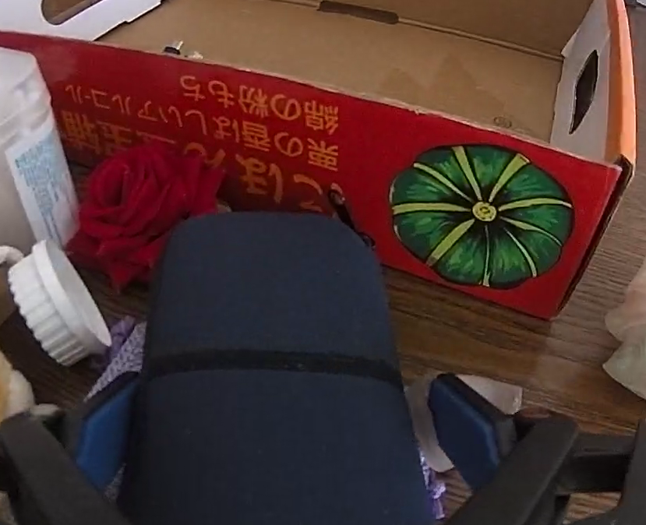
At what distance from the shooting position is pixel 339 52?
0.338 m

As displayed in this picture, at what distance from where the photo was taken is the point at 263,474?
0.116 metres

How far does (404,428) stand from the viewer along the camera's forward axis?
0.138m

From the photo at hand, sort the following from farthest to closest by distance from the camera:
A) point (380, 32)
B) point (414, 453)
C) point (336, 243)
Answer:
point (380, 32), point (336, 243), point (414, 453)

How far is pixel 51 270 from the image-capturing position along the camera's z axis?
15.9 cm

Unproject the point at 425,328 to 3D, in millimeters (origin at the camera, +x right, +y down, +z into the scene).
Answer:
(36, 23, 199)

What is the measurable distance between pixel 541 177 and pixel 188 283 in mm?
106

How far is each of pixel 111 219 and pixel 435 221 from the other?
4.37 inches

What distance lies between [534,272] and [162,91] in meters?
0.144

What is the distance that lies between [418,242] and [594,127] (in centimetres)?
8.0

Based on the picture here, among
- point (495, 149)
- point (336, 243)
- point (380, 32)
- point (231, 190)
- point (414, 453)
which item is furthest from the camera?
point (380, 32)

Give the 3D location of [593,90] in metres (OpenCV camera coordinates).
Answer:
(0.118, -0.073, 0.223)

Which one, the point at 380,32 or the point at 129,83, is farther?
the point at 380,32

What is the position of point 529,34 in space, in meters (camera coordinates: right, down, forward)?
(0.136, -0.146, 0.339)

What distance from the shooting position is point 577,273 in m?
0.180

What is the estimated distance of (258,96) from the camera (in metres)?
0.181

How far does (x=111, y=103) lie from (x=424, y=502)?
0.596 ft

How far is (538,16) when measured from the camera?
329 mm

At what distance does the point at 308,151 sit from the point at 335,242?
0.107 feet

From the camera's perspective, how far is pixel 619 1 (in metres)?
0.249

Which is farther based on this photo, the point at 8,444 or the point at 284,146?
the point at 284,146

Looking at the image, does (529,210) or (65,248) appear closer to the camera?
(529,210)

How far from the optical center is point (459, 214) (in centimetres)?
18.3
